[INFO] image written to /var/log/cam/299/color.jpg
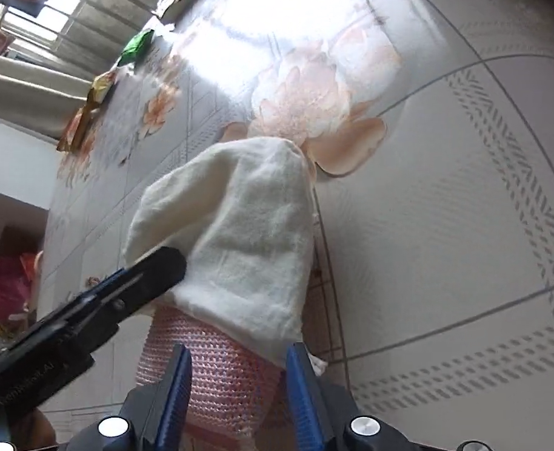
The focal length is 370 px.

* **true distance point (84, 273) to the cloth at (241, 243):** 299mm.
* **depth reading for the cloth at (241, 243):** 152mm.
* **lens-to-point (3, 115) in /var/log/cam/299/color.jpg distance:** 1061mm.
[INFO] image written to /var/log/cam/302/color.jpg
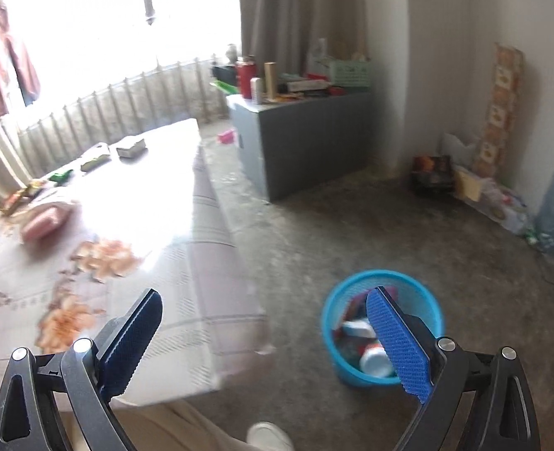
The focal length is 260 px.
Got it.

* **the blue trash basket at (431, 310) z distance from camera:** 444mm.
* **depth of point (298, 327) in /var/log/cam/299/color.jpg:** 137mm.
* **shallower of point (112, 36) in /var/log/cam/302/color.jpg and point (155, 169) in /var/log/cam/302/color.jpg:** Point (155, 169) in /var/log/cam/302/color.jpg.
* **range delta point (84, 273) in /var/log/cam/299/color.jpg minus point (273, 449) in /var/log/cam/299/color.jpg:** 220mm.
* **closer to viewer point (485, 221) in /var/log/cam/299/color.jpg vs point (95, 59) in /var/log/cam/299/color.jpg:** Point (485, 221) in /var/log/cam/299/color.jpg.
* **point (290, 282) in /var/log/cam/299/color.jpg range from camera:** 142mm.
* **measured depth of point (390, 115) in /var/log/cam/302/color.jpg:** 1049mm.
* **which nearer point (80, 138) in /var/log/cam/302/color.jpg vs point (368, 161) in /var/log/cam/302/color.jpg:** Point (368, 161) in /var/log/cam/302/color.jpg.
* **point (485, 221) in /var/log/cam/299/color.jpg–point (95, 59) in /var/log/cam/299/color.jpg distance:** 2532mm.
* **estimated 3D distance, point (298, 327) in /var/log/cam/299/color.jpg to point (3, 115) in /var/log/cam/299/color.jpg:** 1443mm.
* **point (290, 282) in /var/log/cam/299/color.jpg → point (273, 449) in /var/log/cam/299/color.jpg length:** 83mm.
